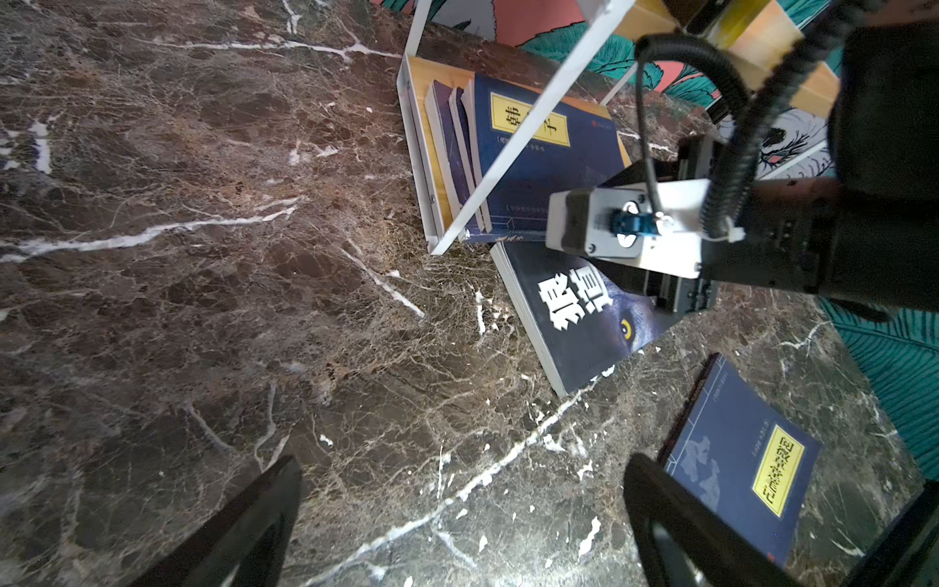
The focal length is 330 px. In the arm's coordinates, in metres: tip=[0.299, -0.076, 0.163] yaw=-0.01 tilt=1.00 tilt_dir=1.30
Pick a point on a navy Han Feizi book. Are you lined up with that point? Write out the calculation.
Navy Han Feizi book: at (539, 153)
Going straight down, the gripper lands at: (370, 473)
Gap right in the image ≈ 0.112 m
Gap up in the image ≈ 0.239 m
Image right, in the arm's axes = (cos(yaw), sin(yaw)) = (cos(-0.01), sin(-0.01)) = (1.000, -0.010)
Image up, in the arm's axes = (-sin(yaw), cos(yaw)) = (0.010, 1.000)
Move = gap right × image right + gap up × image up = 0.112 × (1.000, -0.010) + 0.239 × (0.010, 1.000) = (0.114, 0.238) m
New position = tip + move = (0.299, -0.076) + (0.114, 0.238) = (0.413, 0.162) m
Length of the move = √(0.114² + 0.238²) = 0.264 m
Lined up (within 0.02 m)? 0.264 ≥ 0.02, so no
